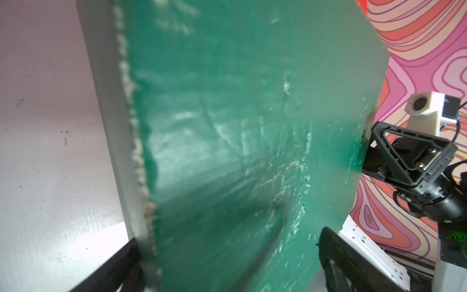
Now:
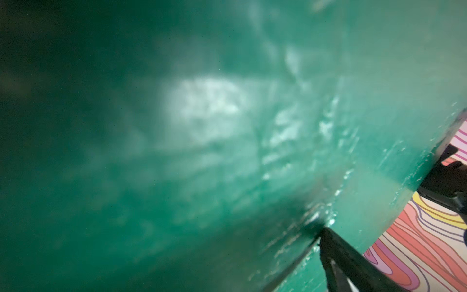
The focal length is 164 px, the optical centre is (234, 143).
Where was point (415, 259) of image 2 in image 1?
[418, 220]
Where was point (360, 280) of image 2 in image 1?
on the gripper
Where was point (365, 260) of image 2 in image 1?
on the gripper
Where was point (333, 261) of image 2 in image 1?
on the gripper
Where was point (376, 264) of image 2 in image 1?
[377, 228]
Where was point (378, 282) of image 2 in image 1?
on the gripper
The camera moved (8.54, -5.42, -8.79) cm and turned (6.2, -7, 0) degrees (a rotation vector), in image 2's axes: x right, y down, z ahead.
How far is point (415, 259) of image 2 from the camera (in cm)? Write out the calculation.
Match in image 1: (418, 220)
Lens distortion: small, but non-square pixels can throw off triangulation
Estimated depth ≈ 50.5 cm
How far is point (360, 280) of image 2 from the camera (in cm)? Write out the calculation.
Match in image 1: it moves with the camera, so can't triangulate
Estimated depth ≈ 6.5 cm
